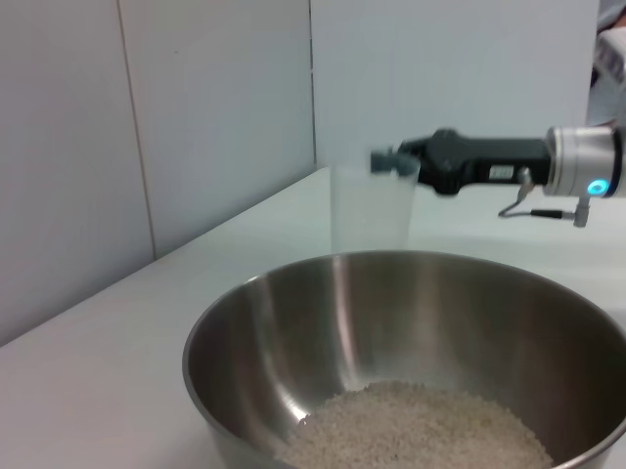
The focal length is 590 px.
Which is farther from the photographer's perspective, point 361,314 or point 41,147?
point 41,147

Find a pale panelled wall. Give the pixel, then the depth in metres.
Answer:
(197, 117), 0.693 metres

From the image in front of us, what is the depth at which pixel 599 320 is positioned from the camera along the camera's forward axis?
1.028 ft

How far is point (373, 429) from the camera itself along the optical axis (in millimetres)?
366

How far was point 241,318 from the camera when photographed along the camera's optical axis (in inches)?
14.01

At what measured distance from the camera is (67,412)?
1.340ft

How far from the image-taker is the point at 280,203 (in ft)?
2.661

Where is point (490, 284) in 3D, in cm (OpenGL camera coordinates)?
(11.8, -3.1, -38.3)

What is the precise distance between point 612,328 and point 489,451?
9.8 centimetres

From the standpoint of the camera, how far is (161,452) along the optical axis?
0.365m

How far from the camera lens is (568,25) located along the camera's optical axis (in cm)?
77.7

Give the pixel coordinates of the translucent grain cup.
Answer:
(372, 209)

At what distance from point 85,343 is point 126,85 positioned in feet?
0.839

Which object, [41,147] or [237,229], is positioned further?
[237,229]

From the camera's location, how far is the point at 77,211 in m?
0.559

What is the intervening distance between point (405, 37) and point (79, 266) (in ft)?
1.826

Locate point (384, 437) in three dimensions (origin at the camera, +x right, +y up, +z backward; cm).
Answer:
(4.7, -12.0, -35.9)

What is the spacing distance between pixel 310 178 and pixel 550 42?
0.378m

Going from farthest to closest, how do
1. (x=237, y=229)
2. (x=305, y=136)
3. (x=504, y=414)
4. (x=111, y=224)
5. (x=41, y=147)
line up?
(x=305, y=136) > (x=237, y=229) > (x=111, y=224) > (x=41, y=147) > (x=504, y=414)
